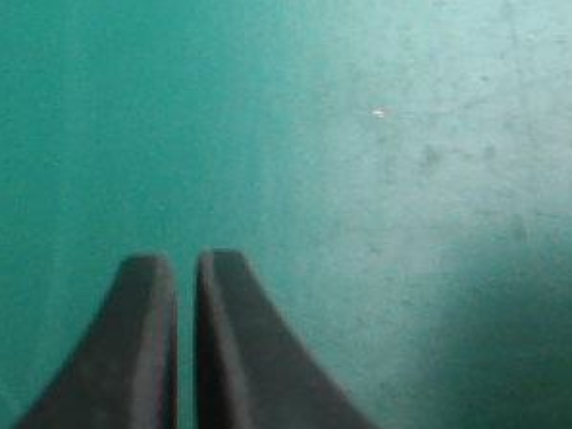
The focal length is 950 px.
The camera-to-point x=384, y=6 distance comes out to 12.9 inches.
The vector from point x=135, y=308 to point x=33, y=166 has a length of 9.0 inches.
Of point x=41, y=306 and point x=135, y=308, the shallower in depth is point x=135, y=308.
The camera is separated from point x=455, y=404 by 11.6 inches.
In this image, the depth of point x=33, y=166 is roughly 12.5 inches.
